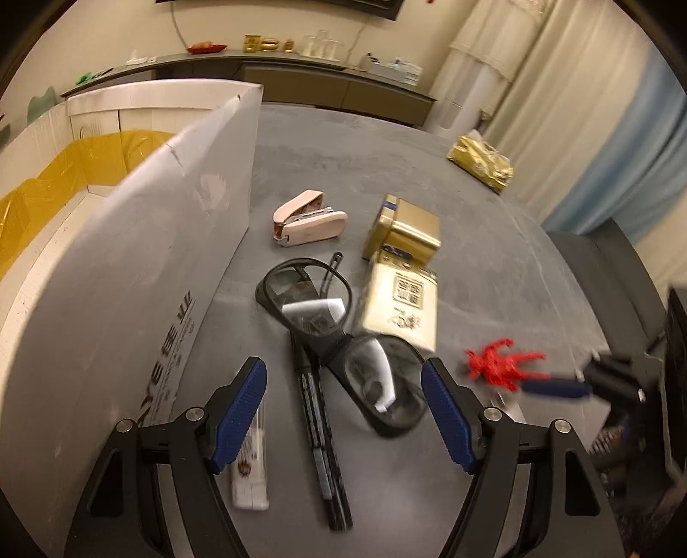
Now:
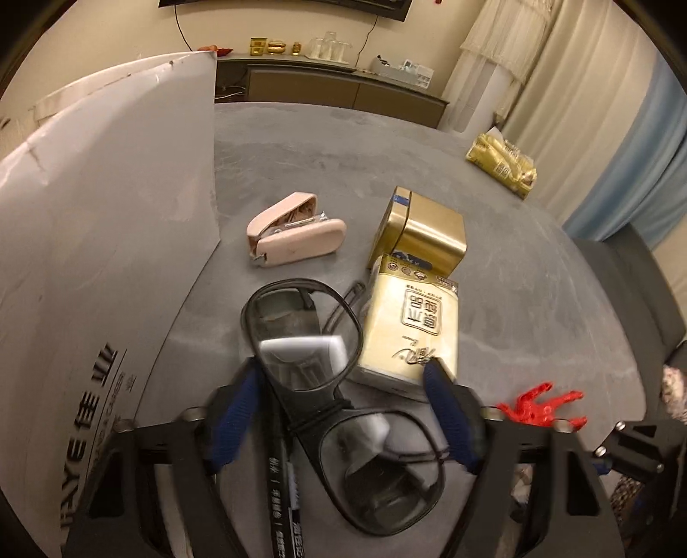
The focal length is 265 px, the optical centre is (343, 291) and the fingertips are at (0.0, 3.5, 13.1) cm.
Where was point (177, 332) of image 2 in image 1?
[221, 294]
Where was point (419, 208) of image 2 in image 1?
[404, 212]
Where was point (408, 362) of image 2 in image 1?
[399, 326]
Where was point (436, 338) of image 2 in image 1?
[420, 311]
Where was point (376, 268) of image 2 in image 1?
[374, 259]
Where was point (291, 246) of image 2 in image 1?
[307, 231]
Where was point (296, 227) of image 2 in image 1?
[310, 217]
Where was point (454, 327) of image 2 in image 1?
[434, 304]
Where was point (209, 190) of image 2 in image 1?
[247, 189]
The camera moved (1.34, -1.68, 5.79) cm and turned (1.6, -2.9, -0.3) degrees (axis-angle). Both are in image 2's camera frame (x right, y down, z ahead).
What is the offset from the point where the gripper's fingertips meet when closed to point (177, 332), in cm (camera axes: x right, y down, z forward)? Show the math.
In image 1: (221, 294)
Lens distortion: too large to triangulate
Estimated depth: about 12.9 cm
Right of the camera: about -9.6 cm
Down from the camera: about 2.4 cm
From the fingertips = (right, down, depth) - fingertips = (-9.6, 2.4, 12.9) - (0.0, 3.5, 13.1) = (-9.6, -1.1, -0.2) cm
Between the fingers? no
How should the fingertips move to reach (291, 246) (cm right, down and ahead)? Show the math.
In image 1: (307, 231)
Lens distortion: small
Corrected for the turn = (307, 231) rotated by (-1.6, 2.9, 0.3) degrees = (321, 239)
Disparity in x = 321 - 291 = 30 px
Pixels from centre = 321 - 343 = -22 px
Depth = (focal length * move right - pixels from centre * move ahead) / disparity = (265 * 1.34 - (-22) * 5.79) / 30 = (355.1 - (-127.38)) / 30 = 482.48 / 30 = 16.1 cm
Right of the camera: about -3.3 cm
Down from the camera: about -2.8 cm
From the fingertips = (right, down, depth) - fingertips = (-3.3, -2.8, 16.1) - (0.0, 3.5, 13.1) = (-3.3, -6.3, 3.0) cm
Between the fingers? no
